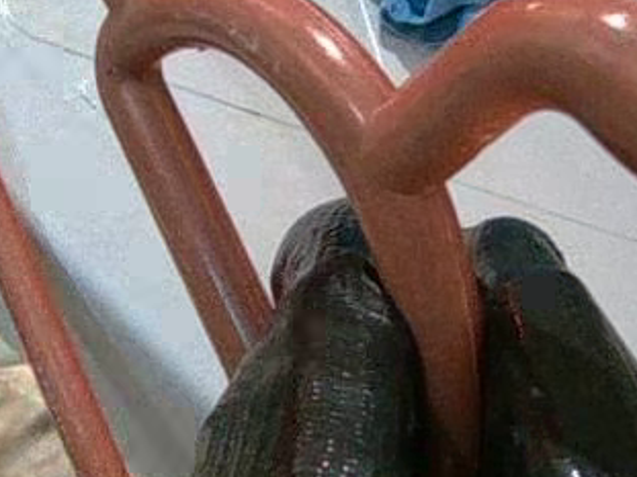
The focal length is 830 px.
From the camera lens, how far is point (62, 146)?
174mm

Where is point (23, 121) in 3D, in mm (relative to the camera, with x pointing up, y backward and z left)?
(23, -173, 59)

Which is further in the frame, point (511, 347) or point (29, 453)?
point (29, 453)

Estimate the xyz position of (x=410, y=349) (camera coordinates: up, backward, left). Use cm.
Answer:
(-0.9, -6.9, -0.8)

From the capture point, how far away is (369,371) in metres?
0.064

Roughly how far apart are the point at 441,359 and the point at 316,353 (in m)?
0.011

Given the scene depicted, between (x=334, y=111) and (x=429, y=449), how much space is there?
29 mm

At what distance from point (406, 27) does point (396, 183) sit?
20.8cm

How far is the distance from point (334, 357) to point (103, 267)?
106mm

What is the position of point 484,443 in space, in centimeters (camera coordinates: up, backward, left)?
(-1.7, -6.9, -1.4)

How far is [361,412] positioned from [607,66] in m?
0.030

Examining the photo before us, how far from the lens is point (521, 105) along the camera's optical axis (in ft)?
0.190

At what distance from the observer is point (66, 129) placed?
17.7 centimetres

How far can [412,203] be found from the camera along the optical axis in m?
0.067

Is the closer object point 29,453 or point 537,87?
point 537,87

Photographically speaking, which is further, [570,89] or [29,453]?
[29,453]

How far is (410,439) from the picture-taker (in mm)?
63

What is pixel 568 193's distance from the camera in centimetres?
26.4

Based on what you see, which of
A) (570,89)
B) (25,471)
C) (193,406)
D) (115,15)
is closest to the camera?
(570,89)

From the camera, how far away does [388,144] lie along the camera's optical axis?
0.064m

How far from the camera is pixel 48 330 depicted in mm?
158

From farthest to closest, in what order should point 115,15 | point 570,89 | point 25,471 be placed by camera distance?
1. point 25,471
2. point 115,15
3. point 570,89

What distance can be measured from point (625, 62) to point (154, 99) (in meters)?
0.062
